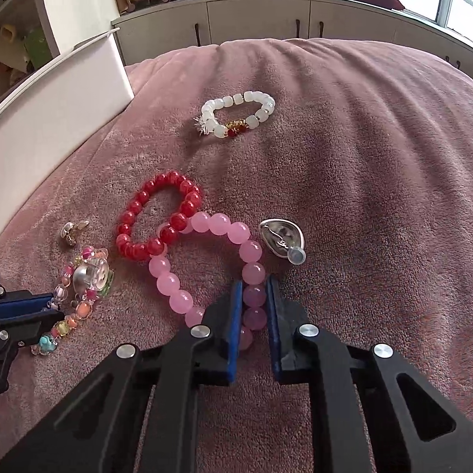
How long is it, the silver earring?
2.6 cm.
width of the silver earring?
1.8 cm.
